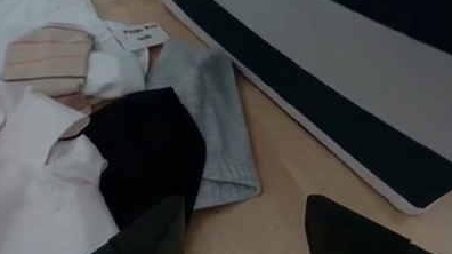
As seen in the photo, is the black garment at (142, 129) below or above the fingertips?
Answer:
above
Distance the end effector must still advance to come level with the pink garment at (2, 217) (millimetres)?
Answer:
106 millimetres
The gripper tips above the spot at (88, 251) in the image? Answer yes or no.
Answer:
yes
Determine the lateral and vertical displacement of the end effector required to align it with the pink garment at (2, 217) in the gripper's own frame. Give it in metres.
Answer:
left: 0.141 metres; down: 0.068 metres
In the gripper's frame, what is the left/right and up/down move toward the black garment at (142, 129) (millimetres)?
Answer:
left: 60 millimetres; down: 28 millimetres
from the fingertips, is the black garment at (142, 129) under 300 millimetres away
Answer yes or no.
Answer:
yes
